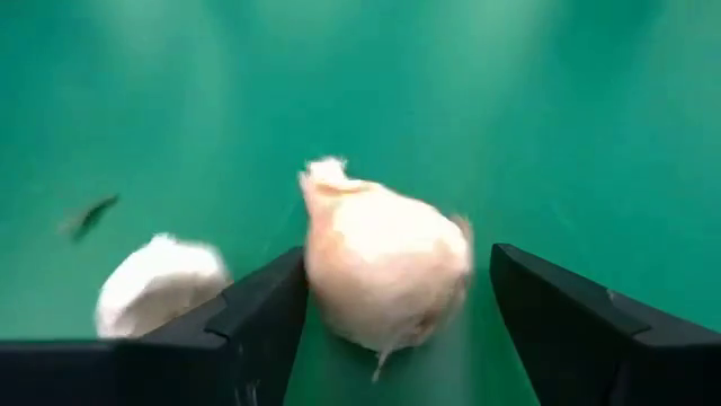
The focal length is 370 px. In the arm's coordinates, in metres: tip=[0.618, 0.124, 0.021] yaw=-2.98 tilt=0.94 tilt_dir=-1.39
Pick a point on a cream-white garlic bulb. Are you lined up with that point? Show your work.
Cream-white garlic bulb: at (383, 265)
Where the gripper would land if it went straight down: (395, 266)
Gap right in the picture: about -0.004 m
Gap up in the picture: about -0.008 m
Picture right, in the arm's axes = (cos(yaw), sin(yaw)) = (cos(-2.98), sin(-2.98)) = (-0.987, -0.161)
Picture up, in the arm's axes = (-sin(yaw), cos(yaw)) = (0.161, -0.987)
Move = gap right * picture right + gap up * picture up = -0.004 * (-0.987, -0.161) + (-0.008) * (0.161, -0.987) = (0.003, 0.009) m
New position = tip + move = (0.618, 0.124) + (0.003, 0.009) = (0.621, 0.133) m
Distance to move = sqrt(0.003^2 + 0.009^2) = 0.009 m
Lined up (within 0.02 m)? 0.009 < 0.02, so yes
